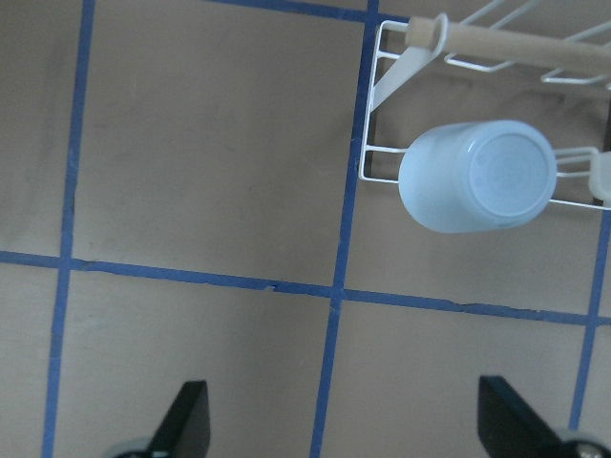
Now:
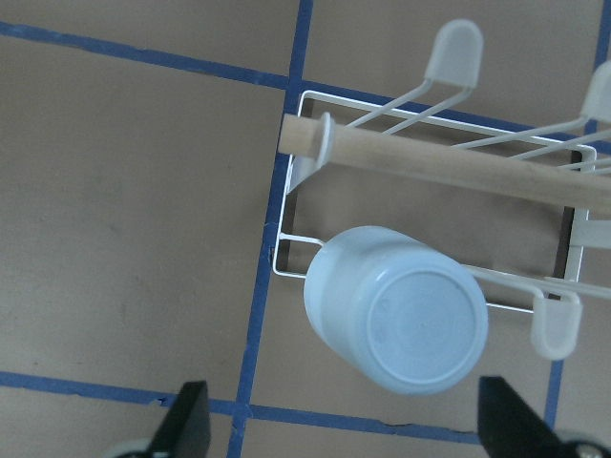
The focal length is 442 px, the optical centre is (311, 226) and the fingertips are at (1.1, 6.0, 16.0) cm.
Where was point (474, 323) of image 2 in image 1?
[547, 171]
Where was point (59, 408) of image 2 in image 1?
[194, 294]
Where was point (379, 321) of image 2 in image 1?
[478, 172]
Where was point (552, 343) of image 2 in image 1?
[605, 187]
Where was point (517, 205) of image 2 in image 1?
[567, 114]
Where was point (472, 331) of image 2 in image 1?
[545, 176]
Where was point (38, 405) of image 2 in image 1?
[178, 292]
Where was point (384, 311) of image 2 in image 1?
[481, 165]
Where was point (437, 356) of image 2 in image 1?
[520, 196]
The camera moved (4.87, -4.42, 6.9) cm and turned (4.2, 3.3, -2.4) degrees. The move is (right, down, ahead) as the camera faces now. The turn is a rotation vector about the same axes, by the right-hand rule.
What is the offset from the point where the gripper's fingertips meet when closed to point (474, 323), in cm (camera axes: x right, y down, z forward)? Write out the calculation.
In image 1: (547, 171)
Lens distortion: small
Corrected for the turn = (547, 171) rotated by (-4.2, -3.3, 2.4) degrees = (515, 214)
Disparity in y = 214 - 323 = -109 px
Pixels from centre = 214 - 226 = -12 px
Depth = (focal length * move down - pixels from centre * move ahead) / disparity = (442 * (-4.42) - (-12) * 6.9) / (-109) = (-1953.64 - (-82.8)) / (-109) = -1870.84 / (-109) = 17.2 cm
Right of the camera = (x - centre x) * depth / focal length = (474 - 311) * 17.2 / 442 = 6.3 cm
Down from the camera = (y - centre y) * depth / focal length = (323 - 226) * 17.2 / 442 = 3.8 cm
From the fingertips = (right, down, depth) - fingertips = (6.3, 3.8, 17.2) - (1.1, 6.0, 16.0) = (5.2, -2.2, 1.2) cm
Would closing now pinch that exact spot? no
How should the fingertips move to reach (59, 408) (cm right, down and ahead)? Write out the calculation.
In image 1: (194, 294)
Lens distortion: small
Corrected for the turn = (194, 294) rotated by (-4.2, -3.3, 2.4) degrees = (161, 323)
Disparity in x = 161 - 59 = 102 px
Pixels from centre = 161 - 311 = -150 px
Depth = (focal length * move right - pixels from centre * move ahead) / disparity = (442 * 4.87 - (-150) * 6.9) / 102 = (2152.54 - (-1035)) / 102 = 3187.54 / 102 = 31.3 cm
Right of the camera = (x - centre x) * depth / focal length = (59 - 311) * 31.3 / 442 = -17.8 cm
Down from the camera = (y - centre y) * depth / focal length = (408 - 226) * 31.3 / 442 = 12.9 cm
From the fingertips = (right, down, depth) - fingertips = (-17.8, 12.9, 31.3) - (1.1, 6.0, 16.0) = (-18.9, 6.9, 15.3) cm
Would closing now pinch that exact spot? no
